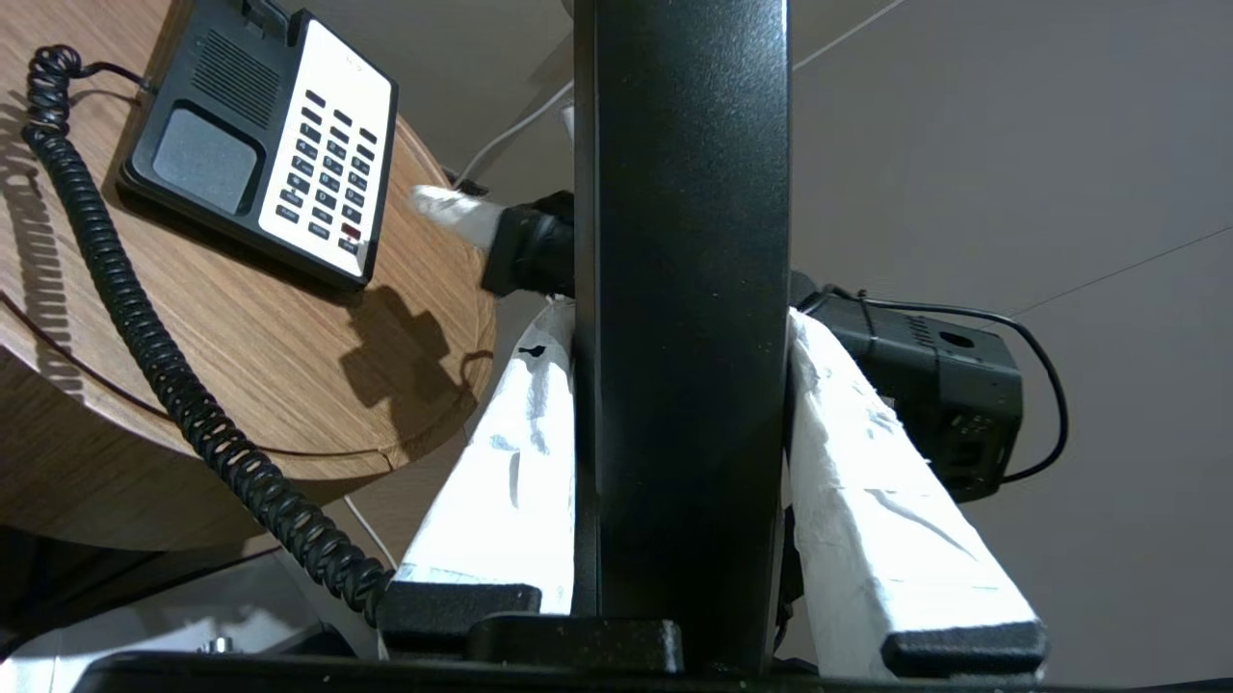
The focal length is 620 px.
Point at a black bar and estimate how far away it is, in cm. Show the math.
Location: (678, 61)
Endpoints: (576, 335), (784, 335)
Size in the image = 784 - 576 = 208 px
Real size ≈ 3.7 cm
Distance = focal length * real size / size in the image = 620 * 3.7 / 208 = 11.0 cm
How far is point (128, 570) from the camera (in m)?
0.599
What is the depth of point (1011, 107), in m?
0.905
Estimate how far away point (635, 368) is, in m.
0.108
